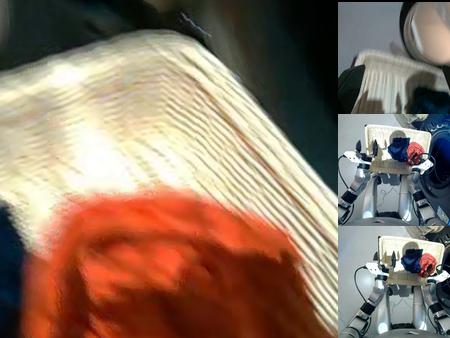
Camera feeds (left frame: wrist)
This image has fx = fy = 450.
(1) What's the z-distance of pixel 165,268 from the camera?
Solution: About 20.4 centimetres.
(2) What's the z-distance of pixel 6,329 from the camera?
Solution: About 20.7 centimetres.
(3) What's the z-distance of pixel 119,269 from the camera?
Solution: About 20.5 centimetres.
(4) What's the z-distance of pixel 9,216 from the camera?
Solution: About 22.8 centimetres.
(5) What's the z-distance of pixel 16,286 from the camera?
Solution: About 21.6 centimetres.
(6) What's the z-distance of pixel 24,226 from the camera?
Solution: About 23.6 centimetres.
